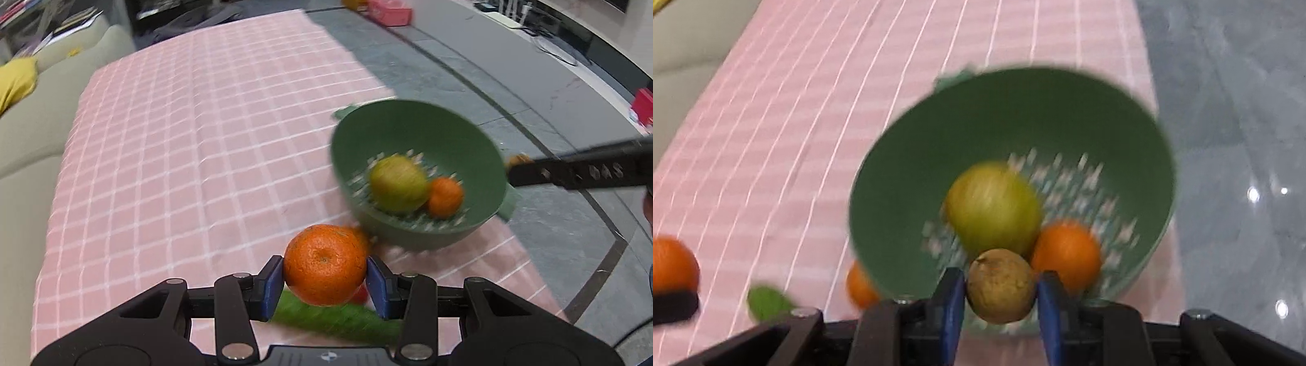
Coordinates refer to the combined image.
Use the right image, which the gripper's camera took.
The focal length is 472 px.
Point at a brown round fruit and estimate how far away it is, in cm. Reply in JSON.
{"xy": [1001, 285], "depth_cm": 13.3}
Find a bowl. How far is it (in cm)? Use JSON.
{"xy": [1009, 118], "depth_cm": 35.5}
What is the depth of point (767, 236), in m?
0.39
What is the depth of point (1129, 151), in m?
0.30
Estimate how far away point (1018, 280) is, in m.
0.14
